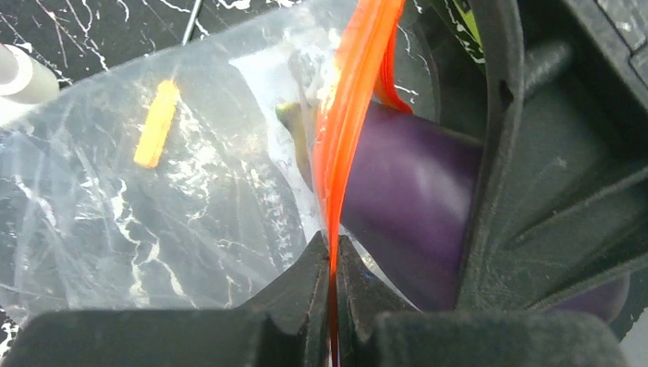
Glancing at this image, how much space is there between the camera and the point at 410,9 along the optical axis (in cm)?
36.6

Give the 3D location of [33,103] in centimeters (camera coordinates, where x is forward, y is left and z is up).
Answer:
(28.7, 20.4, 5.6)

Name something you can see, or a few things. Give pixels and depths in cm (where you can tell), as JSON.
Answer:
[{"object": "crinkly clear plastic zip-top bag", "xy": [139, 200]}, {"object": "purple eggplant", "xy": [407, 190], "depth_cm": 13.9}]

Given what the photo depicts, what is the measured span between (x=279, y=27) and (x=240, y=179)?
13.6 centimetres

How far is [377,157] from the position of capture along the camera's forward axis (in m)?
0.146

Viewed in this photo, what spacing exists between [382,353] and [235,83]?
0.337 metres

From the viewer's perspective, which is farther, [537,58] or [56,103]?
[56,103]

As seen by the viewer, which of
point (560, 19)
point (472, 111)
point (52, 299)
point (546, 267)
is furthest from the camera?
point (472, 111)

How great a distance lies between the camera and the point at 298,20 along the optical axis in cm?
34.8

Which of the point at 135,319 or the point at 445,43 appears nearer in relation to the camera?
the point at 135,319

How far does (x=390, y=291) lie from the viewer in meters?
0.089

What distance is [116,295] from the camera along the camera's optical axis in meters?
0.306

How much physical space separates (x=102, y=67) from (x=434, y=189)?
297 mm

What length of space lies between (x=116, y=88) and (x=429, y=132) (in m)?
0.274

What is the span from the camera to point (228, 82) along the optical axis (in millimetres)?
344

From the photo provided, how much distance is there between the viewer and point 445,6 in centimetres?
37.1

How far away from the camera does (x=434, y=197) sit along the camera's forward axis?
0.134m

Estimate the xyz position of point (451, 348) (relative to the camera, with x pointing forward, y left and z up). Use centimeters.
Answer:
(3.1, -1.0, -1.3)
